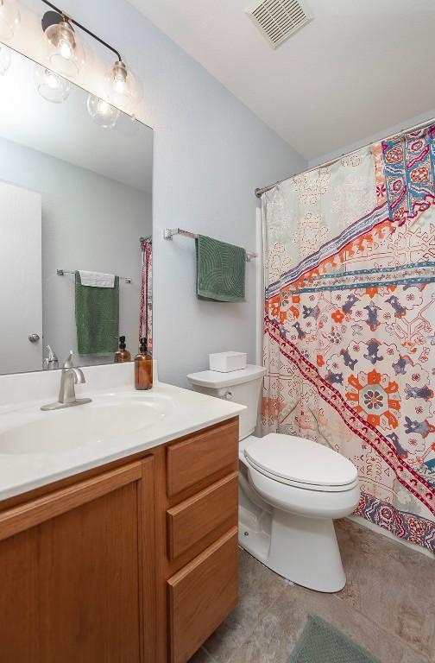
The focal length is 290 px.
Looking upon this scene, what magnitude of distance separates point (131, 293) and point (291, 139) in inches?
69.2

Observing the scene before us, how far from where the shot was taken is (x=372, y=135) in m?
2.03

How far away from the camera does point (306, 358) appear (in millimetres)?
1685

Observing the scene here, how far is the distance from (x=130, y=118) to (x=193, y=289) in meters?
0.78

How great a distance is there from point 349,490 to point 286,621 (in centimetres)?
51

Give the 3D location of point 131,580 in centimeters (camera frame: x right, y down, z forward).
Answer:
(-20, 57, 66)

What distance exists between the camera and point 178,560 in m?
0.76

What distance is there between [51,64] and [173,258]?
2.58 ft

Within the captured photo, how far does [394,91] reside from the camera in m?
1.65

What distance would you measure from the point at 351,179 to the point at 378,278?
0.55 m

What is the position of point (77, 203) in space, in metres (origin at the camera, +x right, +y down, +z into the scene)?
(-0.53, -0.48, 1.08)

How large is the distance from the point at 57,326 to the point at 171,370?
54 centimetres

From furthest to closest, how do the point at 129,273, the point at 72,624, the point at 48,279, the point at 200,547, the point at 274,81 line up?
the point at 274,81, the point at 129,273, the point at 48,279, the point at 200,547, the point at 72,624

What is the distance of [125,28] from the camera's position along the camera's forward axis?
119 centimetres

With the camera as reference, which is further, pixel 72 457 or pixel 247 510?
pixel 247 510

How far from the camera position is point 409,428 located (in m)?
1.36

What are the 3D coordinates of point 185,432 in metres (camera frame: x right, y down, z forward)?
(-0.08, 0.26, 0.75)

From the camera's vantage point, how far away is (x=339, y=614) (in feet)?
3.43

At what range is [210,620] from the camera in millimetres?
851

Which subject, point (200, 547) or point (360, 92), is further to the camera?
point (360, 92)

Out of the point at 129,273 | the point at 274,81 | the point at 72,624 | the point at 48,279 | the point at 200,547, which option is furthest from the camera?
the point at 274,81

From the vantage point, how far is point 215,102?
1.58 m

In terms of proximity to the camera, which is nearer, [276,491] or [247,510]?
[276,491]
